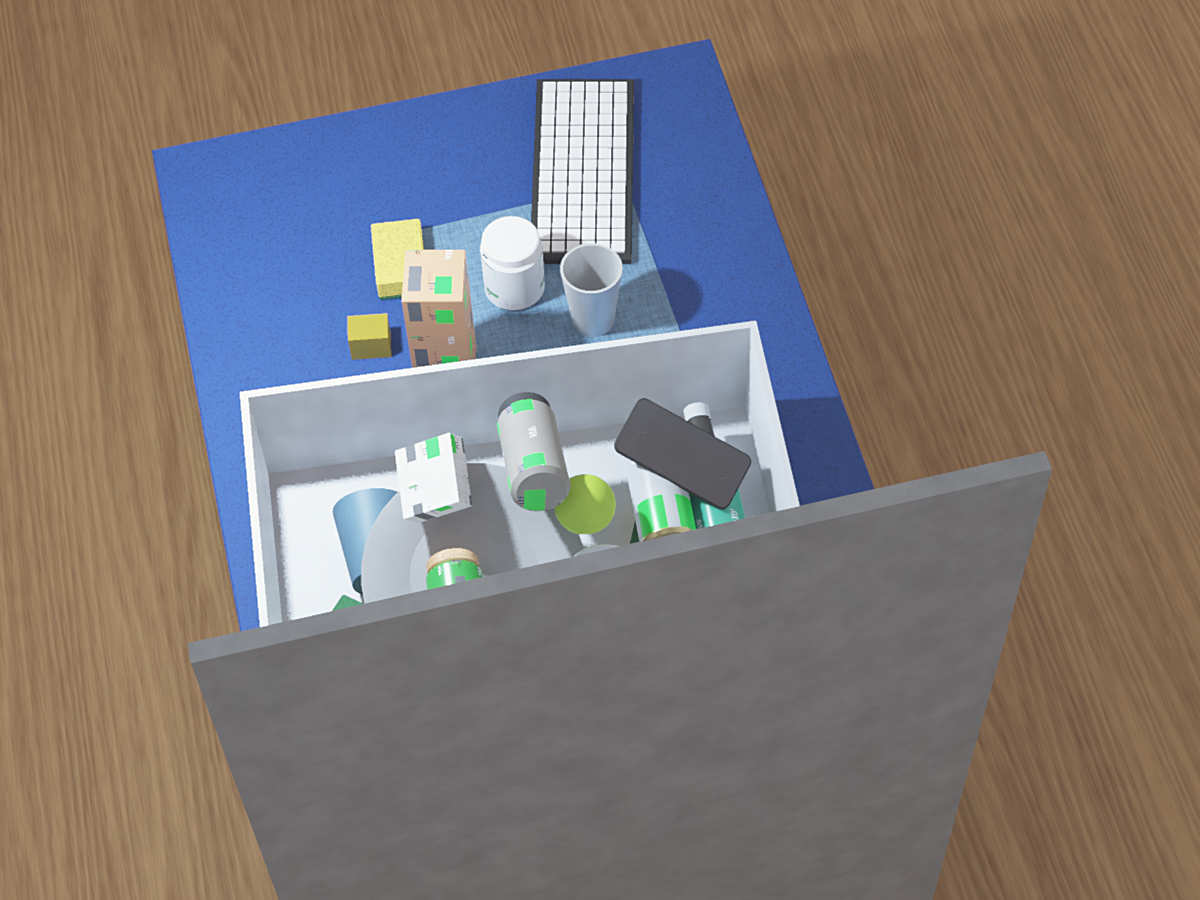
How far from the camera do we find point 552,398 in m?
2.737

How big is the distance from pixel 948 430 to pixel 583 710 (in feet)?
5.064

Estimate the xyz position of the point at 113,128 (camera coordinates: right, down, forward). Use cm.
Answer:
(-85.1, -56.2, 404.0)

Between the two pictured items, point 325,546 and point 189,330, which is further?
point 189,330

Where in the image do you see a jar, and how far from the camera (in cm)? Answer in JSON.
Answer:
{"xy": [512, 263], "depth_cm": 281.9}

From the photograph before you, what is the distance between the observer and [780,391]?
2.832m

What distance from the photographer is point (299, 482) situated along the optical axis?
9.093ft

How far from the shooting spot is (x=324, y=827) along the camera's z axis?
2.347 meters

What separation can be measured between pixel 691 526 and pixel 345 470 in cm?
44.3

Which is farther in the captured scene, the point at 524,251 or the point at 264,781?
the point at 524,251

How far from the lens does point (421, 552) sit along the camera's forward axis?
2631mm

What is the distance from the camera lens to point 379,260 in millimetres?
2903

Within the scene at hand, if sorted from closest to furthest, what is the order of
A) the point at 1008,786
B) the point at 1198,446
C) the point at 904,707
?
the point at 904,707 → the point at 1008,786 → the point at 1198,446

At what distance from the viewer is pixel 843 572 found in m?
2.157

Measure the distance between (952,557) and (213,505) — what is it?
1.718 metres

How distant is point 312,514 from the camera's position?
274.7 centimetres

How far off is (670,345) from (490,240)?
296 millimetres

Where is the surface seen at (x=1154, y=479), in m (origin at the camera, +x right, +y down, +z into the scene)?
(0.869, 0.046, 3.617)

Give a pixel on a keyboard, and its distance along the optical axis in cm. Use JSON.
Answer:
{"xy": [583, 165], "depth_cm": 300.7}
